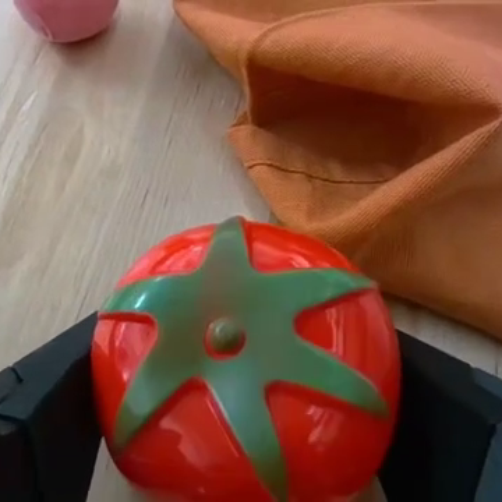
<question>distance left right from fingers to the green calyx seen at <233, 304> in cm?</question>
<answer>0.3 centimetres to the left</answer>
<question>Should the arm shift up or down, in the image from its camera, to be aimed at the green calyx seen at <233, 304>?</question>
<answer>Up</answer>
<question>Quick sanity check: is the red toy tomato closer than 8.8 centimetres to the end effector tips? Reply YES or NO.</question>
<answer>YES</answer>
